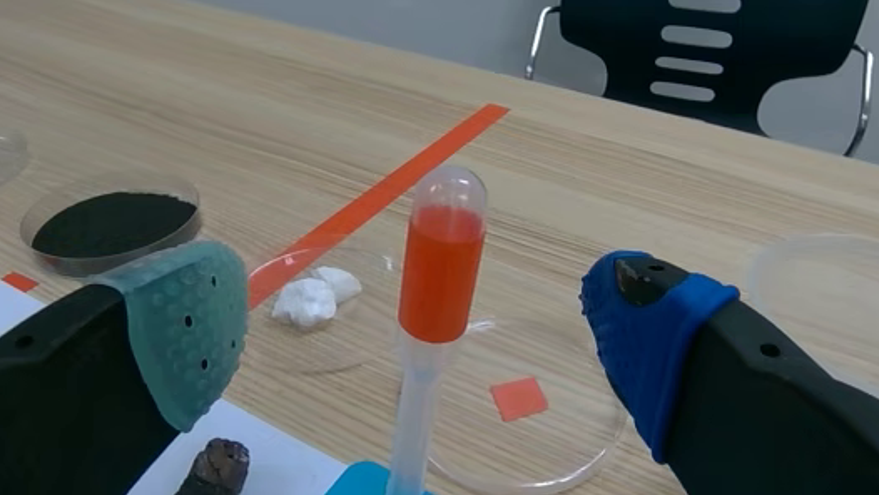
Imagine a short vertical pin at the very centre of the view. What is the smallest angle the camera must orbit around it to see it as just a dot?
Approx. 54 degrees.
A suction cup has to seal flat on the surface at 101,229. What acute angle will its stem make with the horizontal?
Approx. 88 degrees.
